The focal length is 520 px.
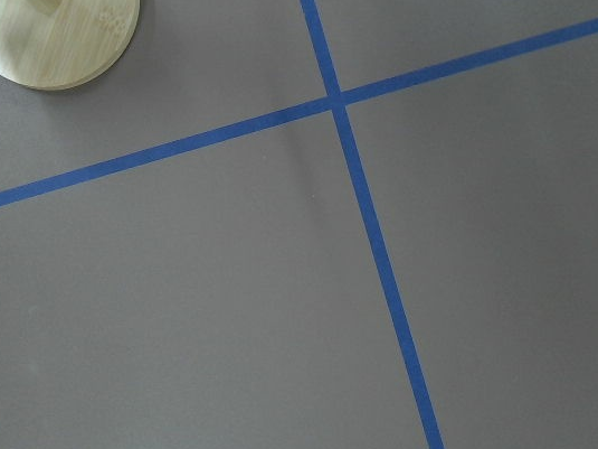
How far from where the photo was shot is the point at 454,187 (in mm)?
371

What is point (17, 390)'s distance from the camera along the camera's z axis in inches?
14.49

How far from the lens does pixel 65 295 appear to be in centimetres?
37.1

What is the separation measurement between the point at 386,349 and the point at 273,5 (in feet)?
0.85

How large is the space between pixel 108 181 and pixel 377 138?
19.5 cm

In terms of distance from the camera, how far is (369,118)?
0.37m

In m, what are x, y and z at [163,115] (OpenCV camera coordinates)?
(-0.098, -0.078, 0.377)

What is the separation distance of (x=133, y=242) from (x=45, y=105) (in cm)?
11.9

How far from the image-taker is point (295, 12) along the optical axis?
0.38 meters

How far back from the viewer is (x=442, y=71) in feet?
1.23

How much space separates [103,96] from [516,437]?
0.38 metres

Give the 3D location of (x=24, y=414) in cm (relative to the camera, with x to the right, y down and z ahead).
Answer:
(-19.9, 13.8, 36.7)

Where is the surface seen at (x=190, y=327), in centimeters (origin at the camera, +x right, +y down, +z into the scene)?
(-7.8, 7.4, 36.9)

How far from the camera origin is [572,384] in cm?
36.2

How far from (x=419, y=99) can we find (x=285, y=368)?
8.41 inches

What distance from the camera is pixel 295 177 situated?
0.37 metres

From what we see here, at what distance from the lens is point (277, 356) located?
0.37 m

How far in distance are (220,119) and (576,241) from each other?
0.27 meters
